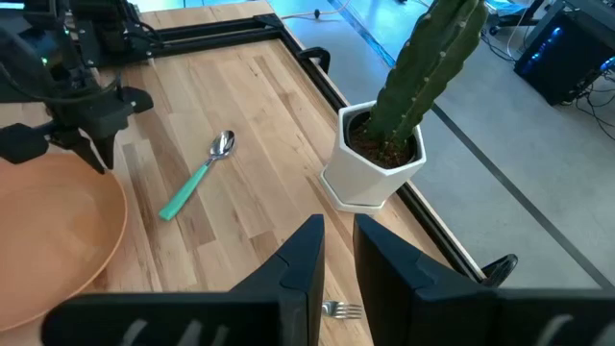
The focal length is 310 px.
To get the teal handle more centred, should the arm rotate the camera a bit left?
(a) no (b) yes
(b) yes
If the image were rotated 180 degrees in its own plane, which side of the teal handle would the cactus be on, right or left?
(a) left (b) right
(a) left
If I tell the robot to shift its gripper rightward in the camera frame, will that help it reach the cactus?
(a) yes (b) no
(a) yes
